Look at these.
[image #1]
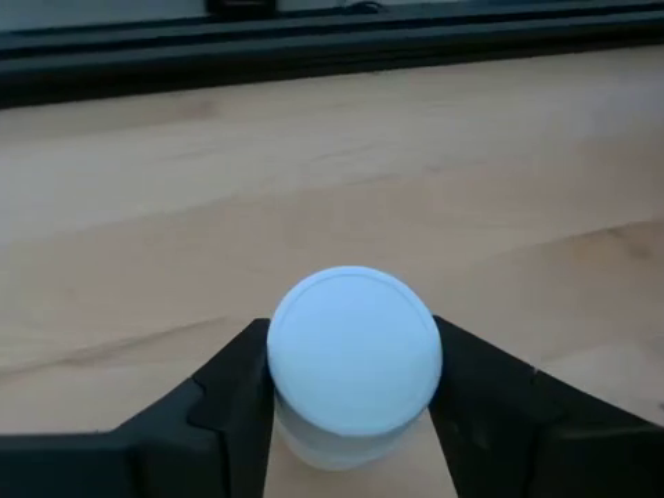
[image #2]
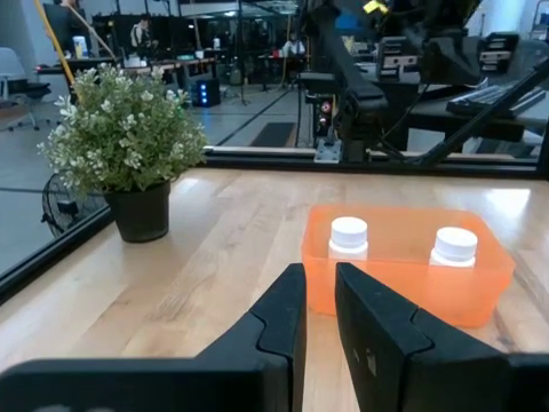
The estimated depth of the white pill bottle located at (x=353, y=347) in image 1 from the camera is 8 centimetres.
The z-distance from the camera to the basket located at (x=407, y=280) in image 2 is 32 centimetres.
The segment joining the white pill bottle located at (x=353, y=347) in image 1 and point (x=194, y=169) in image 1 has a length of 13 centimetres.
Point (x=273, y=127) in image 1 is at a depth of 21 centimetres.
